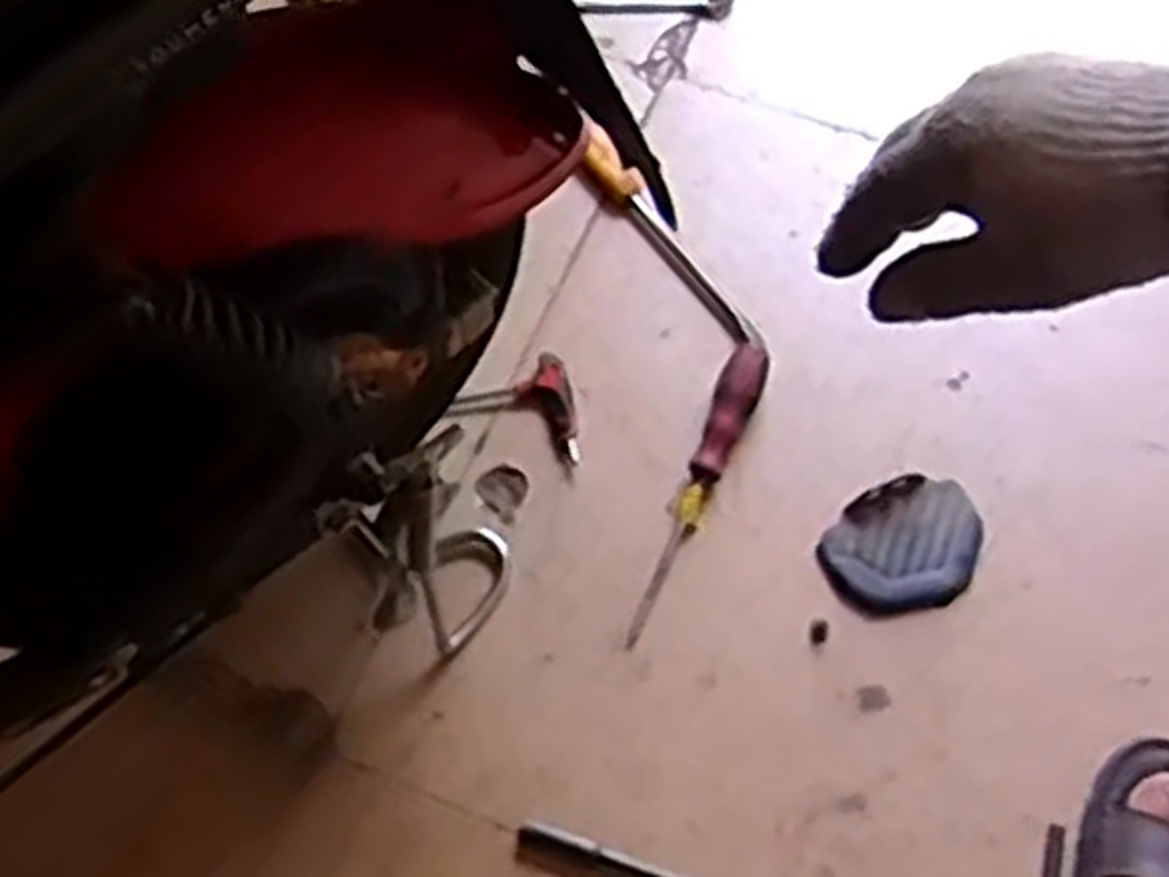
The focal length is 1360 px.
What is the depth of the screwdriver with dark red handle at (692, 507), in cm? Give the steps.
Edge pixels: (756, 339), (632, 649)
True size ≈ 22.3 cm
Size in pixels = √((756 - 632)² + (649 - 339)²) = 334 px
Distance = focal length · true size / size in pixels = 1360 · 22.3 / 334 = 90.8 cm
